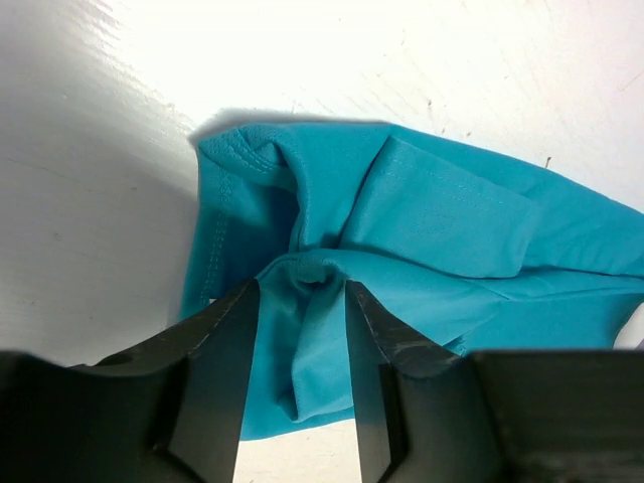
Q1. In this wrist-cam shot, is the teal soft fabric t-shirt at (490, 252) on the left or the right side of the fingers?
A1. right

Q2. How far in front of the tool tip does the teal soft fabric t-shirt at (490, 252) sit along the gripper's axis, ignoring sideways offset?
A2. 6.9 cm

